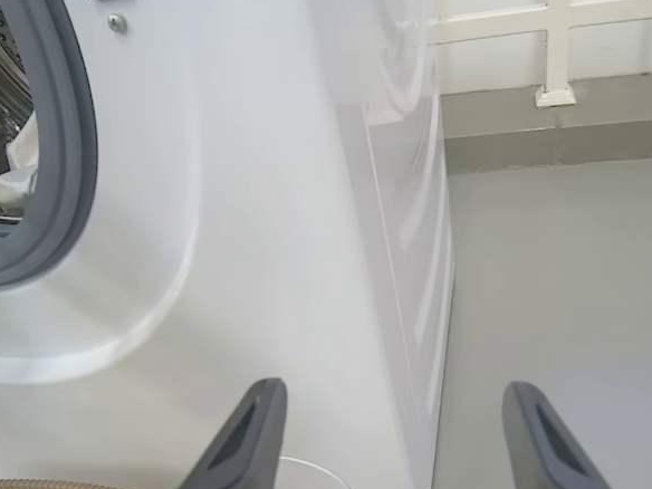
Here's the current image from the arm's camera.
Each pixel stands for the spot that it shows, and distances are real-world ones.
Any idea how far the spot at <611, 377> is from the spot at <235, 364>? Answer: About 41.0 centimetres.
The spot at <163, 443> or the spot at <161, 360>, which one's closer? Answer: Pretty sure it's the spot at <161, 360>.
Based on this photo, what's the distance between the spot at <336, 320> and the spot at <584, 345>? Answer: Roughly 40.1 centimetres.
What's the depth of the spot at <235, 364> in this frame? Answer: 36.0 centimetres from the camera.
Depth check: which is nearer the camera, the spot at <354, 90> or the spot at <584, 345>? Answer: The spot at <354, 90> is closest.
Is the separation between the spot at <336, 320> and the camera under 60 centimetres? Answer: yes
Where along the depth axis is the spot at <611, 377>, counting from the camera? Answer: 54.3 centimetres, roughly.
